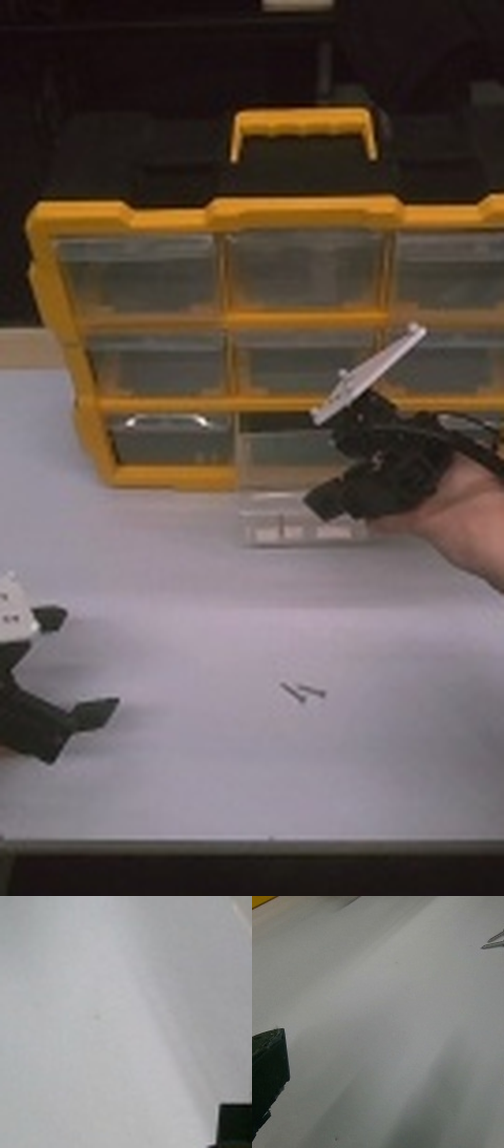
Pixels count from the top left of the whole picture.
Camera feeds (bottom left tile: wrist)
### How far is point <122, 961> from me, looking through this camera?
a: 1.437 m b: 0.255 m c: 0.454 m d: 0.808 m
b

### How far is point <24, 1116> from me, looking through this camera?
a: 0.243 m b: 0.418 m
a

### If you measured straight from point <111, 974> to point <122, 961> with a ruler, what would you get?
0.007 m

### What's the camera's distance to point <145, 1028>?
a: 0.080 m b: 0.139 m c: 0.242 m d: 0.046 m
c

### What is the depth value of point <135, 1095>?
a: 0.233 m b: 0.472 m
a

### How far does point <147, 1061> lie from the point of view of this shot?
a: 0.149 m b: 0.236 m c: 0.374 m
b

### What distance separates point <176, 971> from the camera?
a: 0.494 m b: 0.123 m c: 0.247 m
c

